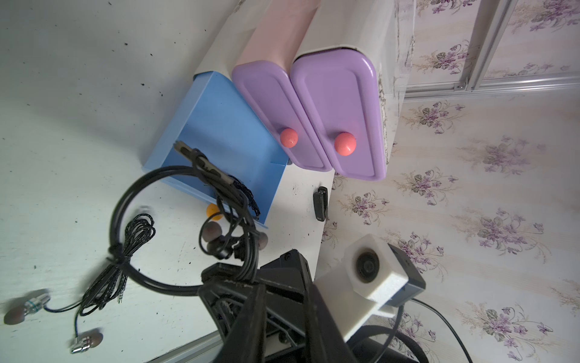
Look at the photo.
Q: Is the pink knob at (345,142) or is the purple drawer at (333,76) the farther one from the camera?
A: The pink knob
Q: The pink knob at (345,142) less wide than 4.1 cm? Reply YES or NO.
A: YES
